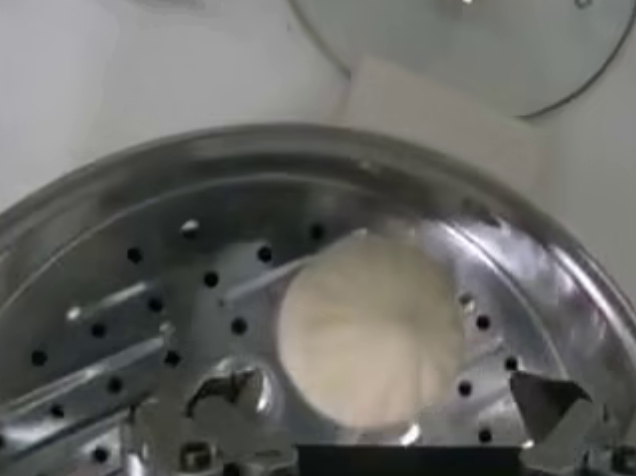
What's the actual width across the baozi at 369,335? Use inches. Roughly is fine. 3 in
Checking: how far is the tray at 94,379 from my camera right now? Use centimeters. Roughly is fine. 26 cm
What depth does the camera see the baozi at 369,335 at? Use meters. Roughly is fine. 0.24 m
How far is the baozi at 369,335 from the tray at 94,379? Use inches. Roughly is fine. 5 in
